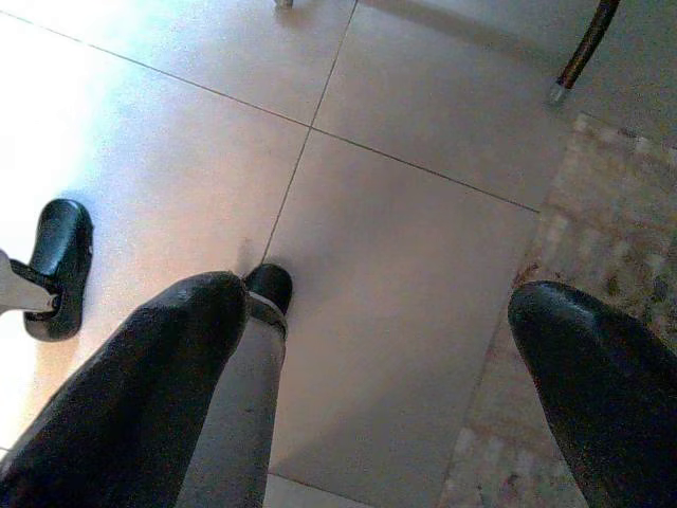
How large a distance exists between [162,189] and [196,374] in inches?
21.89

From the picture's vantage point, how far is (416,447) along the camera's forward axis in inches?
24.50

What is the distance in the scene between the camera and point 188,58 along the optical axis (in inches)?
22.52

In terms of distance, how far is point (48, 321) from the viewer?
0.566 m

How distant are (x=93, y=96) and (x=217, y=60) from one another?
17.2 cm

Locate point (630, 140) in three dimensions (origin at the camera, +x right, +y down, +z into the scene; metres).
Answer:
(0.423, -0.163, 0.608)

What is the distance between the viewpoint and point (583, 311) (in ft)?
0.262

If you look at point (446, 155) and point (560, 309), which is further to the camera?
point (446, 155)

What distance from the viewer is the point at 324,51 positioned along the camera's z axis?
577mm

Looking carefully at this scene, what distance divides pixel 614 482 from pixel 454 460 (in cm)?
63.5

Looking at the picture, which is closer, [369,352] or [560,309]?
[560,309]

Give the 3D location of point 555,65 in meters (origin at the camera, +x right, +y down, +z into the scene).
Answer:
(0.302, -0.261, 0.584)

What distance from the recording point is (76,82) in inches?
22.32

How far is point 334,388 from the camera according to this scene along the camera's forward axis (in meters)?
0.605

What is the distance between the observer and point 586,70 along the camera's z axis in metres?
0.587

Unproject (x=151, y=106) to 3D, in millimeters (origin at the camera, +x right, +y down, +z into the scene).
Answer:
(-251, -198, 572)

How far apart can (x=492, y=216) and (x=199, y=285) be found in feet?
1.898

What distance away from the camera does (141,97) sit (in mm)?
571

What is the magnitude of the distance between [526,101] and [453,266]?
25.2 cm

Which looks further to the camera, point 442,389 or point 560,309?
point 442,389

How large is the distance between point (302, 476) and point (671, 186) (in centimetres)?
68.1
